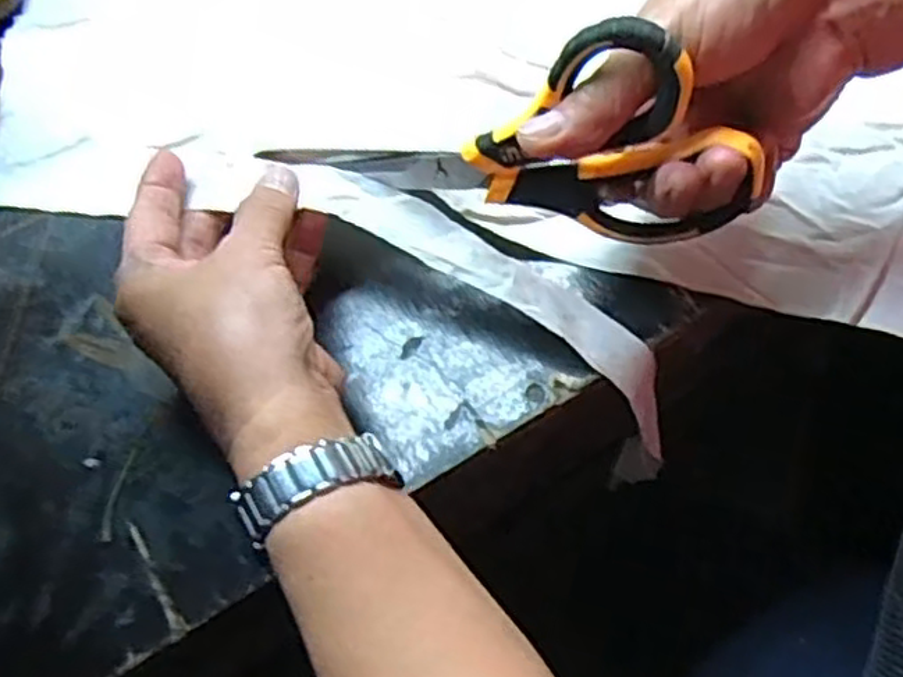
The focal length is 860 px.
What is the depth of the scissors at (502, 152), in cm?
32.2
